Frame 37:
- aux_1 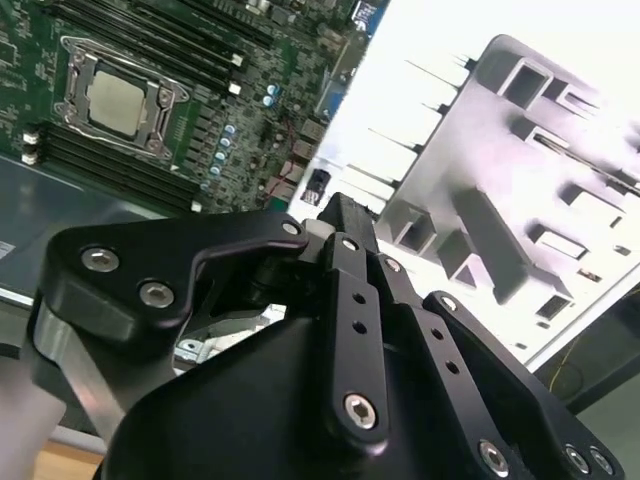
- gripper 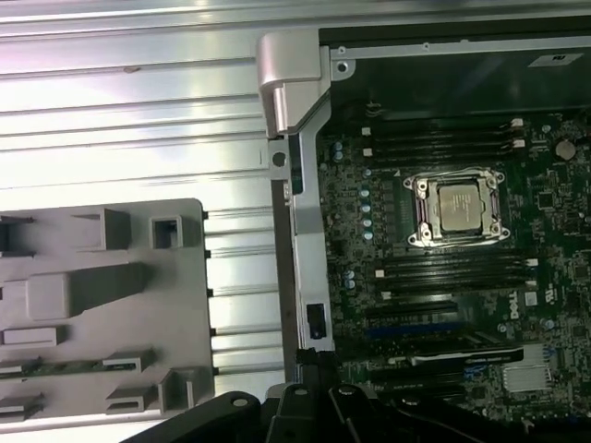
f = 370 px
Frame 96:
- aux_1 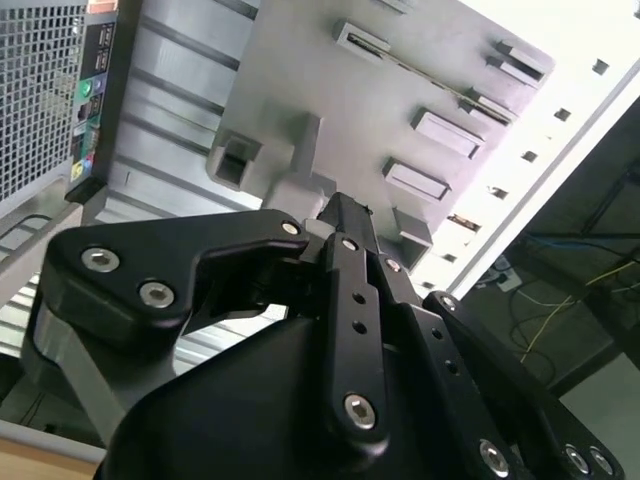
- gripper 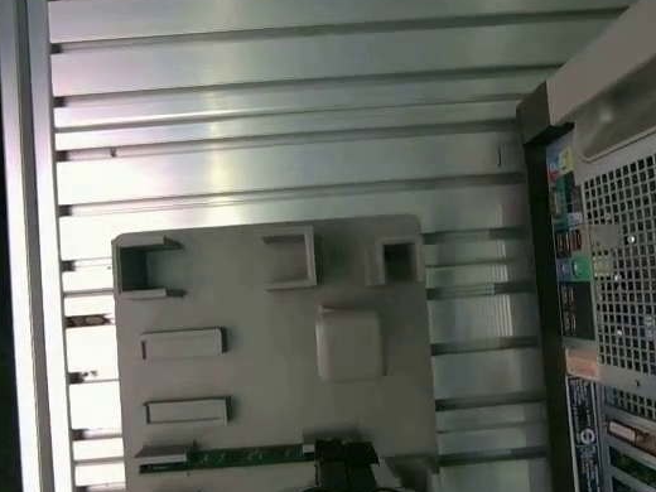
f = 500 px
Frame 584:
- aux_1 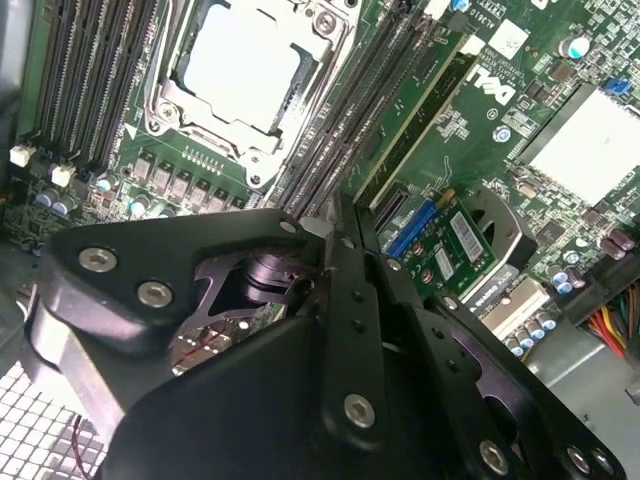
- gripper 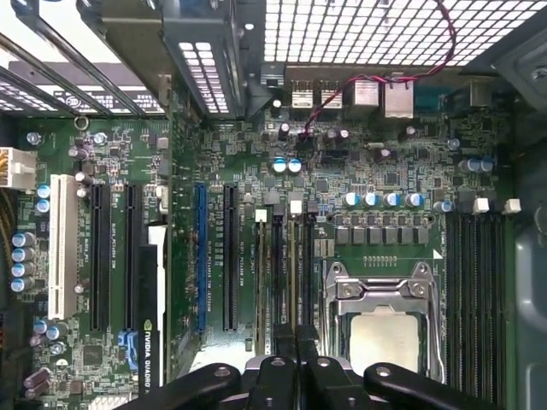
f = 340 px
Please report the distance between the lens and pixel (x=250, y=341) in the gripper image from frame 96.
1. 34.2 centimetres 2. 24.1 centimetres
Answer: 1
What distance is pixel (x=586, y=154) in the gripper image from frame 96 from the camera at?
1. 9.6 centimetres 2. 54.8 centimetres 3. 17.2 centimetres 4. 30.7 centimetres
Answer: 4
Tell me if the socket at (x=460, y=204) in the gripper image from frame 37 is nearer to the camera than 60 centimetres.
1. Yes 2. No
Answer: 1
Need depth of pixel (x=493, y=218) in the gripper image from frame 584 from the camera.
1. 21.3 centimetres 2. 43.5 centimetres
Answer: 1
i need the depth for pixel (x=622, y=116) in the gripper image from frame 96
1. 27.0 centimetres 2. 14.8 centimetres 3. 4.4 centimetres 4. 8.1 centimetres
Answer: 1
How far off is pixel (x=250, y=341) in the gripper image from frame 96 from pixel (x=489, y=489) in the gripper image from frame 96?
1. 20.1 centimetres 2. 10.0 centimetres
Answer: 1
